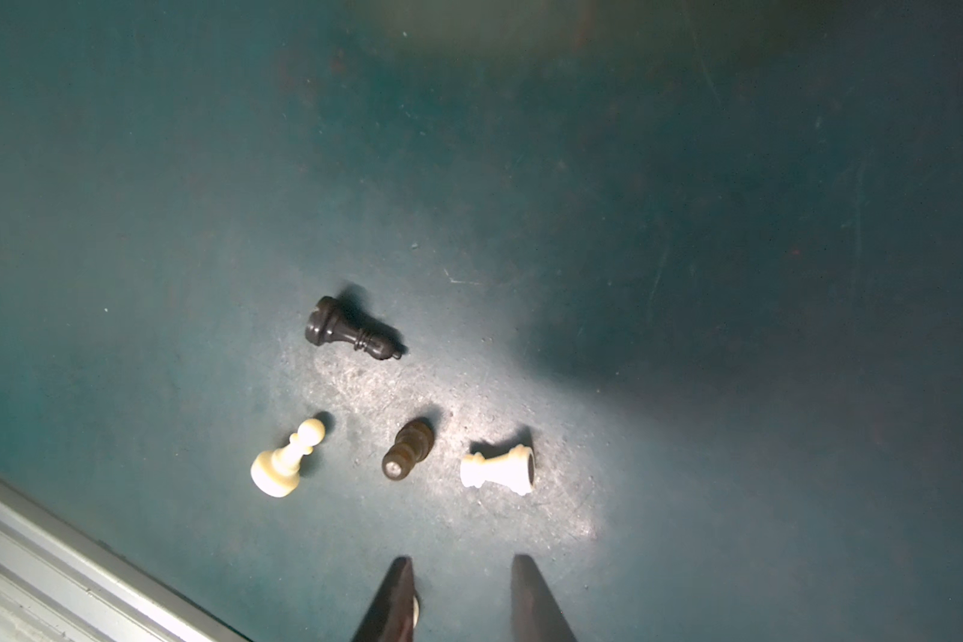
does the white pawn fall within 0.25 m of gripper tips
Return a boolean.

true

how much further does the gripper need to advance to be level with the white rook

0.062 m

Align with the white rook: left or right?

right

